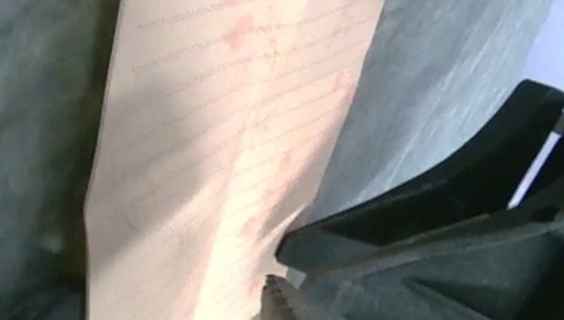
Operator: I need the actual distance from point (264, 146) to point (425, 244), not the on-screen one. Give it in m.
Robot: 0.062 m
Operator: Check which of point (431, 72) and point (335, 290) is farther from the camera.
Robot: point (431, 72)
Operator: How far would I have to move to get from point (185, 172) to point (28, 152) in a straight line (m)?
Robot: 0.055 m
